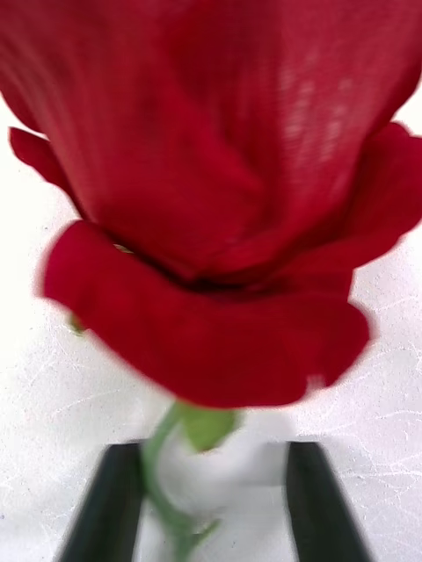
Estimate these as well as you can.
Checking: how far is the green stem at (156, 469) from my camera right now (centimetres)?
10.2

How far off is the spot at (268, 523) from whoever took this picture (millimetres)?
104

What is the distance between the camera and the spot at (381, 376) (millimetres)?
101

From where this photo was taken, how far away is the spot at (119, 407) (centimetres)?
10.1

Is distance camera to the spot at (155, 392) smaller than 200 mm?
yep

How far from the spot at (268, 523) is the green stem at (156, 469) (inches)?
1.5

